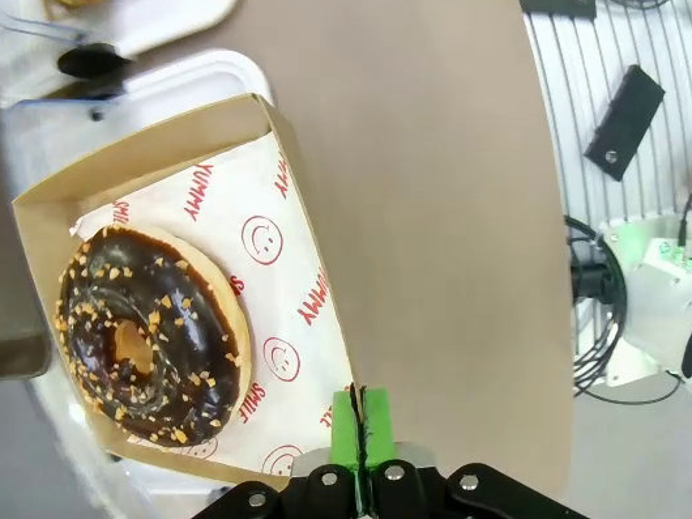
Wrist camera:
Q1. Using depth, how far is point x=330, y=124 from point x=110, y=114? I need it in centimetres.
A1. 21.7 cm

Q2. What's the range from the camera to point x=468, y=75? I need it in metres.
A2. 0.397 m

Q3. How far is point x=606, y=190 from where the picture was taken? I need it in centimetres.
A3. 55.2 cm

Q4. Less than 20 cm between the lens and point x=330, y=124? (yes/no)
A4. No

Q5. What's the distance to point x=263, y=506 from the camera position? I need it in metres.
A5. 0.093 m

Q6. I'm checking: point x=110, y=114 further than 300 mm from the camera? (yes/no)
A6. Yes

